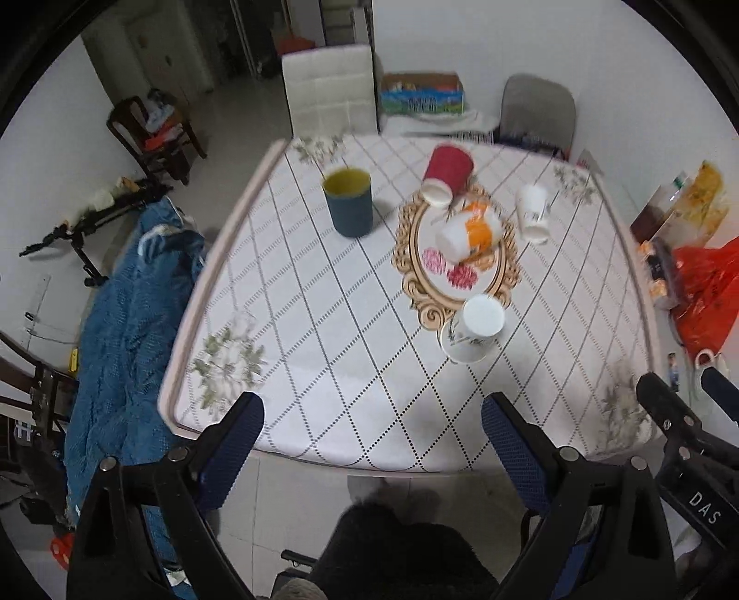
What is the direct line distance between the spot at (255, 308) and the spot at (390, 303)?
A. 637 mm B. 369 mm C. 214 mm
C
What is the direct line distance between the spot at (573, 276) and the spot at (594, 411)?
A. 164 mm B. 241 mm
B
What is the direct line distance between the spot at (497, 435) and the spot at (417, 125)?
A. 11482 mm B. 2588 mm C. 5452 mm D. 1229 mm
D
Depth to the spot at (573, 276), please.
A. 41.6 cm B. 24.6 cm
A
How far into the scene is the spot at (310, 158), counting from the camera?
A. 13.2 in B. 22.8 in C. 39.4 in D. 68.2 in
B
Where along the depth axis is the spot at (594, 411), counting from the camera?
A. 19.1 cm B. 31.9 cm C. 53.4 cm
B
